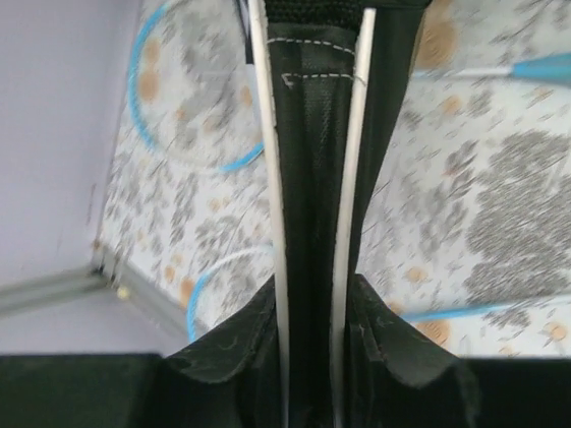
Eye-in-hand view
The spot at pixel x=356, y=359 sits 95mm from the camera.
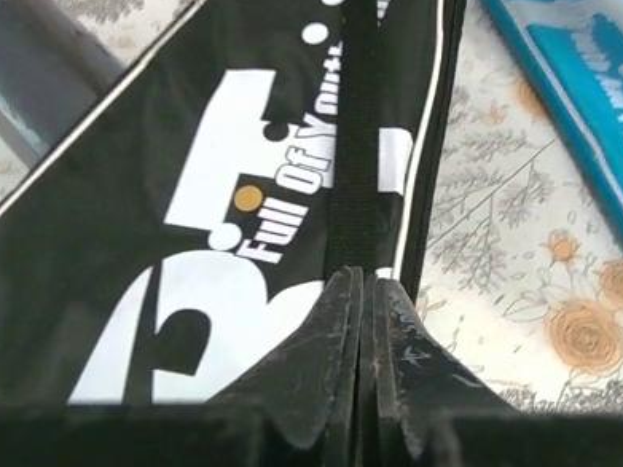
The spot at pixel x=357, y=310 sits 122mm from the camera.
